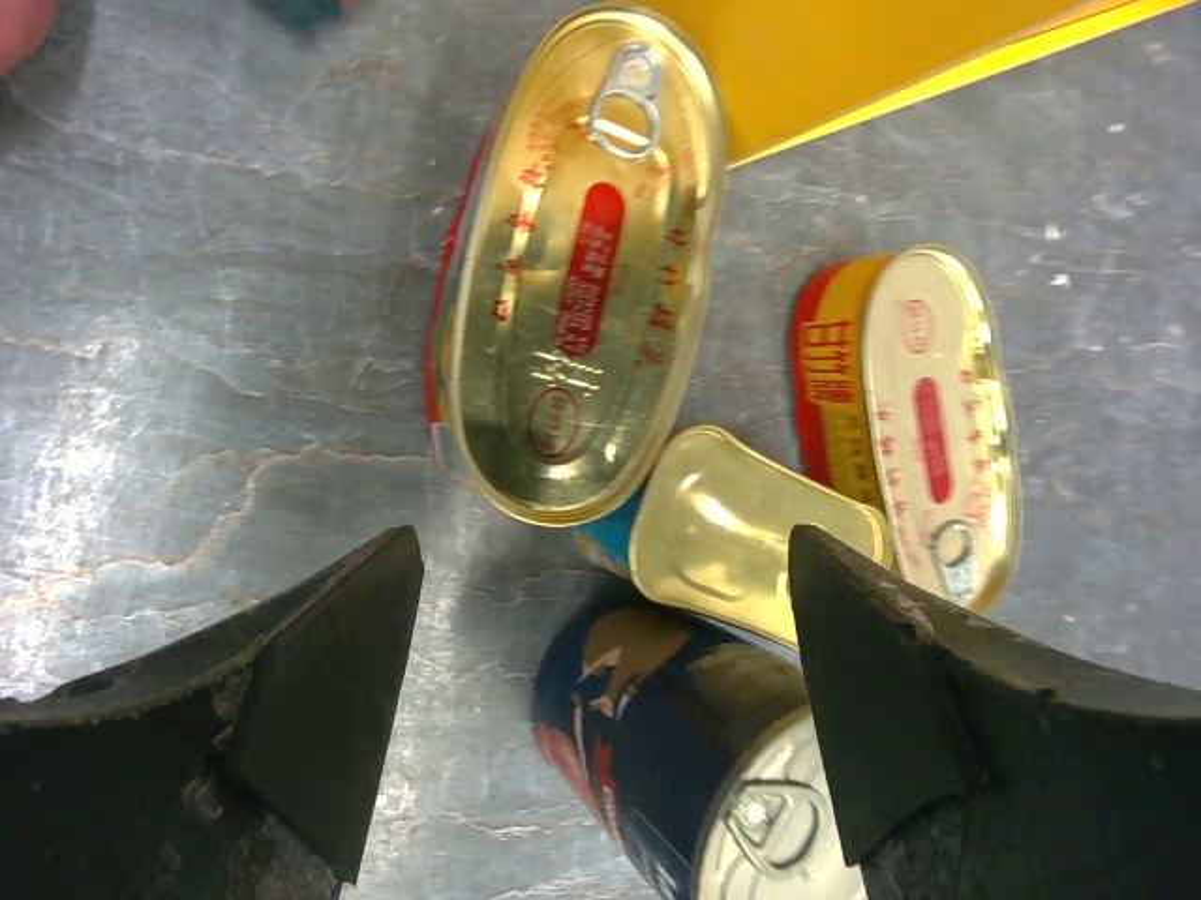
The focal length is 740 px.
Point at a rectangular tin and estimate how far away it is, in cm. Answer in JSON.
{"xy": [719, 514], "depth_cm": 22.4}
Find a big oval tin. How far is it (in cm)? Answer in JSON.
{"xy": [586, 263], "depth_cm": 20.8}
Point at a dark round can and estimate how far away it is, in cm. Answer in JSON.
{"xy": [672, 722], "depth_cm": 18.8}
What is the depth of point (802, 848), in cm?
17.5
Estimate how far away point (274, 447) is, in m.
0.211
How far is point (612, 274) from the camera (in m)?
0.212
